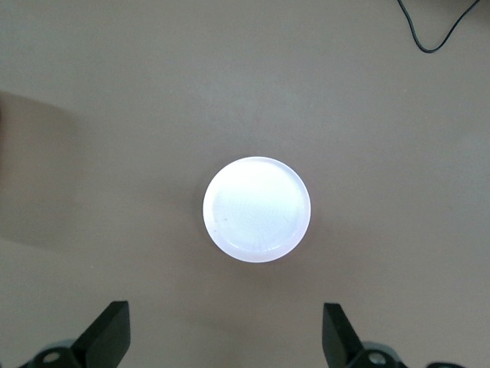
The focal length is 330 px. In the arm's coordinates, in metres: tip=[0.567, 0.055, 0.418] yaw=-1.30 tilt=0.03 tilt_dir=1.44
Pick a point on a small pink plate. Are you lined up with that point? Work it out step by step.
Small pink plate: pixel (256, 209)
Spot straight below the gripper: (248, 200)
Gap right in the picture: about 0.013 m
Gap up in the picture: about -0.016 m
Picture right, in the arm's axes = (cos(yaw), sin(yaw)) = (cos(-1.30), sin(-1.30)) = (0.267, -0.964)
Picture up, in the arm's axes = (-sin(yaw), cos(yaw)) = (0.964, 0.267)
Move = gap right * picture right + gap up * picture up = 0.013 * (0.267, -0.964) + (-0.016) * (0.964, 0.267) = (-0.012, -0.017) m
New position = tip + move = (0.567, 0.055) + (-0.012, -0.017) = (0.555, 0.038) m
Length of the move = sqrt((-0.012)^2 + (-0.017)^2) = 0.021 m
Lined up (within 0.02 m)? 0.021 >= 0.02, so no
